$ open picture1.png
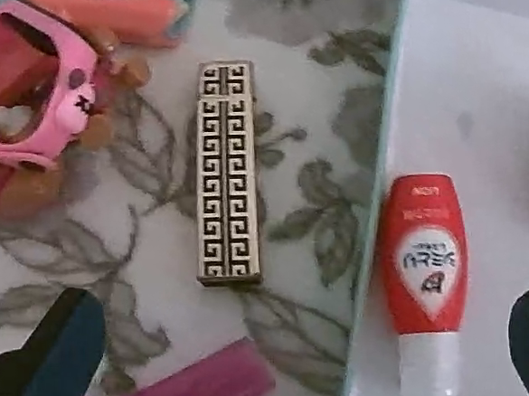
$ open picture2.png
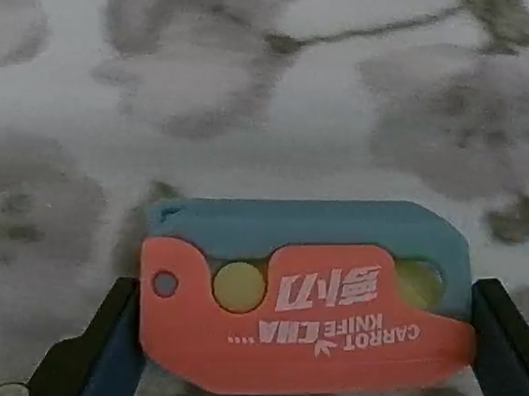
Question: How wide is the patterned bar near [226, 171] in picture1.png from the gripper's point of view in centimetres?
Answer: Around 2.0 cm, I'd say.

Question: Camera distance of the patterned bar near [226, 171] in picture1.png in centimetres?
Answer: Depth: 18.9 cm.

